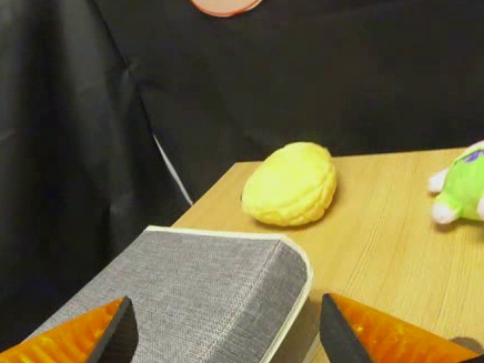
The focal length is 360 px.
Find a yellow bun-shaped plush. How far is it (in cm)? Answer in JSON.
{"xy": [289, 190], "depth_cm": 54.5}
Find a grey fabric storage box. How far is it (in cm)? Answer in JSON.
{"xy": [214, 284], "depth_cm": 28.3}
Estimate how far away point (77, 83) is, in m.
0.973
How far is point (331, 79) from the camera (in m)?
0.756
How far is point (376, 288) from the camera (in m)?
0.392
